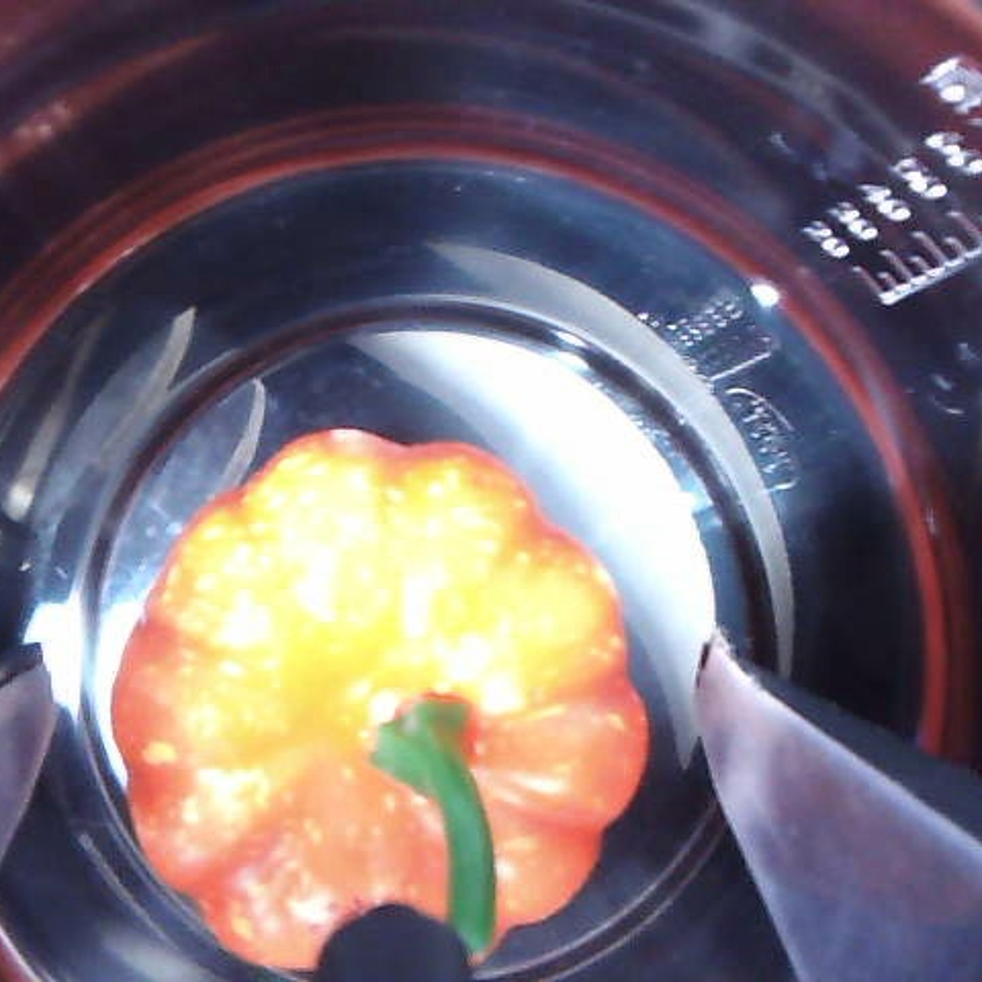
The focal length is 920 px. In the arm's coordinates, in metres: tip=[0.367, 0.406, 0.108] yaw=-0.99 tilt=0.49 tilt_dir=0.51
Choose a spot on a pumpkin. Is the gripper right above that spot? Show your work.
Pumpkin: pixel (383, 786)
Spot straight below the gripper: (377, 666)
Offset right in the picture ≈ -0.001 m
Offset up in the picture ≈ -0.014 m
Picture right, in the arm's axes = (cos(yaw), sin(yaw)) = (cos(-0.99), sin(-0.99)) = (0.549, -0.836)
Picture up, in the arm's axes = (-sin(yaw), cos(yaw)) = (0.836, 0.549)
Move = offset right * picture right + offset up * picture up = -0.001 * (0.549, -0.836) + (-0.014) * (0.836, 0.549) = (-0.012, -0.007) m
Goal = tip + move = (0.367, 0.406) + (-0.012, -0.007) = (0.355, 0.399) m
Distance to move = sqrt((-0.012)^2 + (-0.007)^2) = 0.014 m
Lined up (within 0.02 m)? 0.014 < 0.02, so yes
